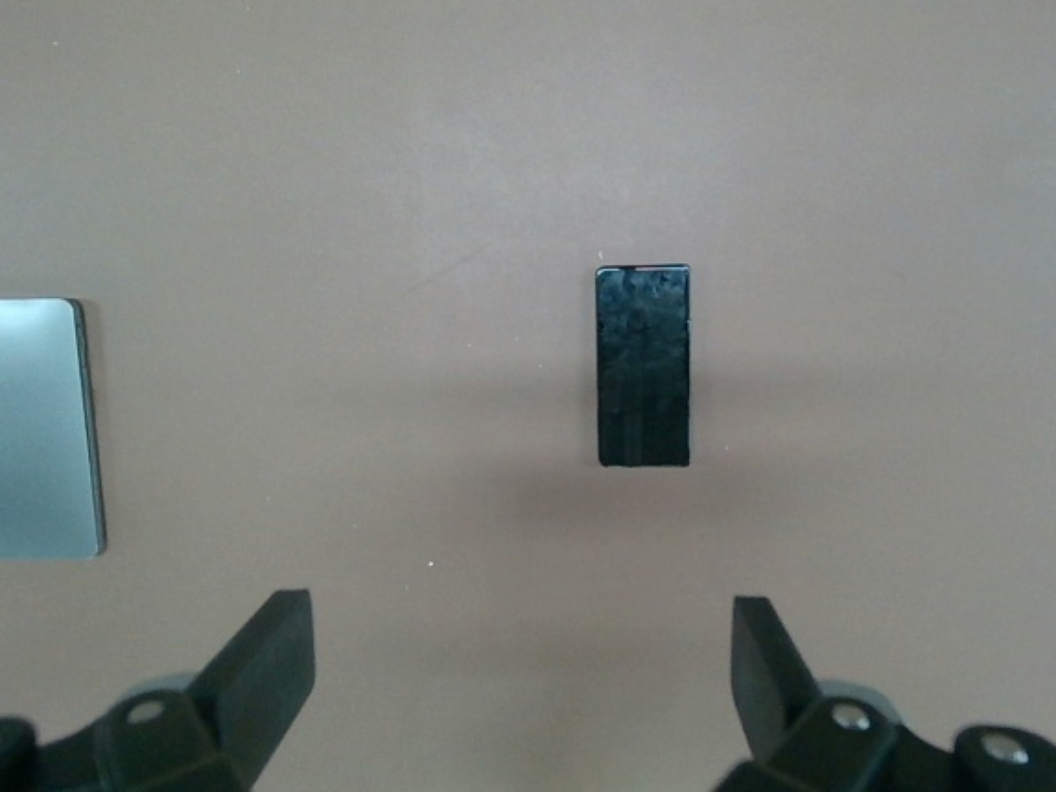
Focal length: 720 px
Question: A pointer held at the phone should indicate the laptop. Which way in the image does it aim horizontally, left or right?
Answer: Left.

Question: If I tell you to grab whichever is farther right in the image, which do you take, the phone or the laptop?
Answer: The phone.

